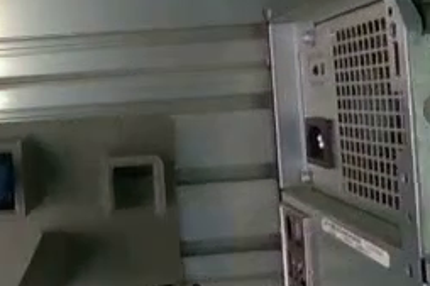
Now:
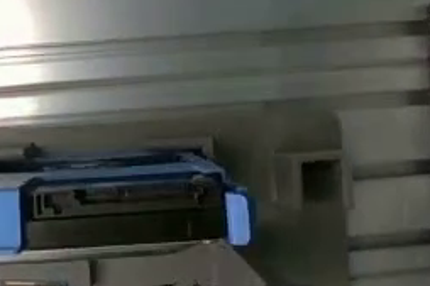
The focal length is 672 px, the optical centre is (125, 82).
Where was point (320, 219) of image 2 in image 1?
[153, 224]
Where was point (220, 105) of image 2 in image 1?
[55, 109]
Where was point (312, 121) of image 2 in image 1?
[146, 125]
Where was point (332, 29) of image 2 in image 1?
[169, 32]
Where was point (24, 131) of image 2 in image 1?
out of view
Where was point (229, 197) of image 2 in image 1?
out of view
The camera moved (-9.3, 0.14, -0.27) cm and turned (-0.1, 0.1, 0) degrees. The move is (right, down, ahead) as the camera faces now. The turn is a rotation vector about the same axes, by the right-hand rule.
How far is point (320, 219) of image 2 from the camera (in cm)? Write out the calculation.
Same point in image 1: (153, 224)
Lens distortion: small
With the camera's turn undone = (153, 224) rotated by (0.1, -0.1, 0) degrees = (152, 223)
Shift in x = 152 − 320 = -168 px
Pixels from centre = 152 − 125 = 27 px
Depth = (focal length × move right − pixels from centre × move ahead) ÷ shift = (672 × (-9.3) − 27 × (-0.27)) ÷ (-168) = (-6249.6 − (-7.29)) ÷ (-168) = -6242.31 ÷ (-168) = 37.2 cm
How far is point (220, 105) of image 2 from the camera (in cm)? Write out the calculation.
Same point in image 1: (55, 109)
Lens distortion: small
With the camera's turn undone = (55, 109) rotated by (0.1, -0.1, 0) degrees = (54, 108)
Shift in x = 54 − 220 = -166 px
Pixels from centre = 54 − 125 = -71 px
Depth = (focal length × move right − pixels from centre × move ahead) ÷ shift = (672 × (-9.3) − (-71) × (-0.27)) ÷ (-166) = (-6249.6 − 19.17) ÷ (-166) = -6268.77 ÷ (-166) = 37.8 cm
